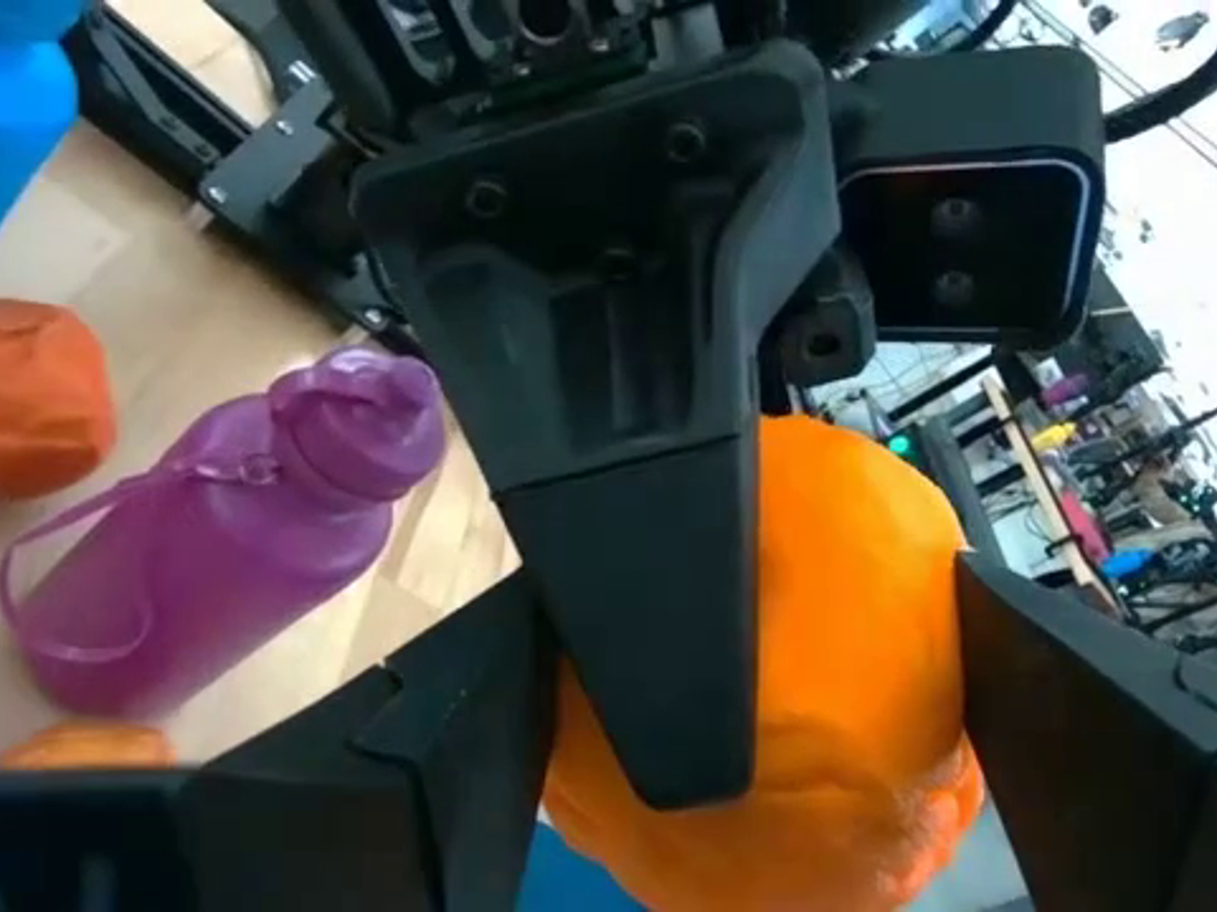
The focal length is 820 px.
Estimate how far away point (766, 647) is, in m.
0.091
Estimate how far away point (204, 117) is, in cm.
46.7
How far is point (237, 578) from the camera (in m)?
0.250
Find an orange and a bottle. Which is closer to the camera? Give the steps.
Orange: pixel (835, 837), depth ≈ 9.0 cm
Bottle: pixel (244, 530), depth ≈ 24.1 cm
Compare the depths: 9.0 < 24.1
Closer: orange
